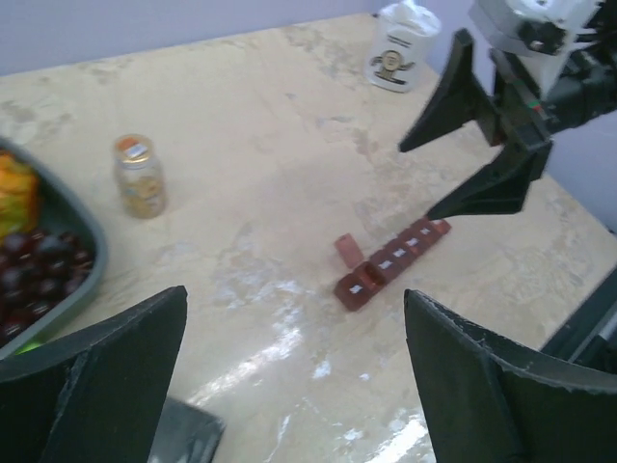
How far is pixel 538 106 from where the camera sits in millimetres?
260

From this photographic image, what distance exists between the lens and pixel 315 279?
0.46m

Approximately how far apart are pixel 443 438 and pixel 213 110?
0.56 metres

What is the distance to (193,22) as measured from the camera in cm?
62.0

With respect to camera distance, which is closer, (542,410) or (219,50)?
(542,410)

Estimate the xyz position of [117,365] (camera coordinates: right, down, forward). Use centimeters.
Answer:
(-5.0, 3.3, 9.4)

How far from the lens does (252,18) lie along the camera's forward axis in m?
0.68

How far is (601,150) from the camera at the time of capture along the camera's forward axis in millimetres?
635

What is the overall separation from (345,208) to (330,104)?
21.6cm

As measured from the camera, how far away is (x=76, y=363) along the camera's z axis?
0.08 metres

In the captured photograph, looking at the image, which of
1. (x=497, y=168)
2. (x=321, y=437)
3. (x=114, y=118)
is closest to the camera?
(x=497, y=168)

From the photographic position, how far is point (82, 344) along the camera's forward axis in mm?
87

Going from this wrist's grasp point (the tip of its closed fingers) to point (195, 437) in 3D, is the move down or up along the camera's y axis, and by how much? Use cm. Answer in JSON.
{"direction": "down", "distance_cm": 13.8}

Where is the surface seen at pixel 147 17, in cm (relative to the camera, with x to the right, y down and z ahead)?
(-25.8, -33.3, 57.1)

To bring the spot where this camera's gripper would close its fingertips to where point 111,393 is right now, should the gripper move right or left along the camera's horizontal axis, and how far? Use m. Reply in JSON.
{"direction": "left", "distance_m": 0.042}

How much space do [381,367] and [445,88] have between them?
0.29 metres

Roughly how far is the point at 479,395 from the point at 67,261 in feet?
1.25

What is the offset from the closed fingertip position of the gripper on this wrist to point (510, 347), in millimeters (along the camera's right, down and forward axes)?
(54, 2, -60)

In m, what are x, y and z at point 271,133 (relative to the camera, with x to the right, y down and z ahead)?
(-0.066, -0.153, 0.569)

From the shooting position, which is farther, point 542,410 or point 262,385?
point 262,385

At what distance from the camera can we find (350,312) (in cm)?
44.5

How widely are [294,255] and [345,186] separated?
143 millimetres

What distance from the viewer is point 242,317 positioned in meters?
0.41

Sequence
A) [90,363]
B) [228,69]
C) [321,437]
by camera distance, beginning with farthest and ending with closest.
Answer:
1. [228,69]
2. [321,437]
3. [90,363]

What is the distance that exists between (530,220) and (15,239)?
2.202 feet

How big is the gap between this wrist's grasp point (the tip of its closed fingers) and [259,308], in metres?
0.28
